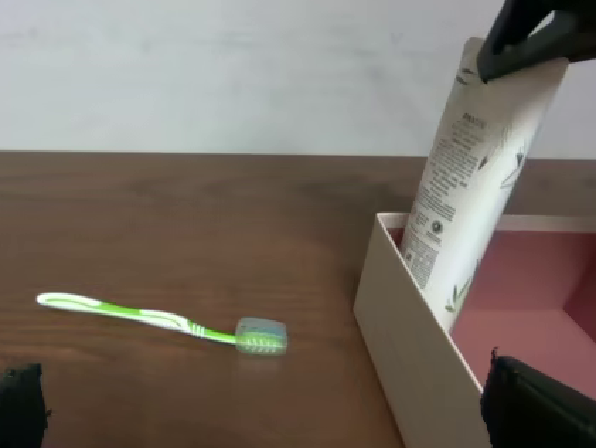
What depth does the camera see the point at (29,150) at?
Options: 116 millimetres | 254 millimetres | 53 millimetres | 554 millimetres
554 millimetres
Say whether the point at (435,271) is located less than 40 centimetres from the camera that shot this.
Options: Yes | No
Yes
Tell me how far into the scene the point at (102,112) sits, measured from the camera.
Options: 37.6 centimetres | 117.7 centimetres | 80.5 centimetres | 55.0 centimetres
55.0 centimetres
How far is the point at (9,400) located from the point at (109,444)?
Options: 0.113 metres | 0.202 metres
0.202 metres
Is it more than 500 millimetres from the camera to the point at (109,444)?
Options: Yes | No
No
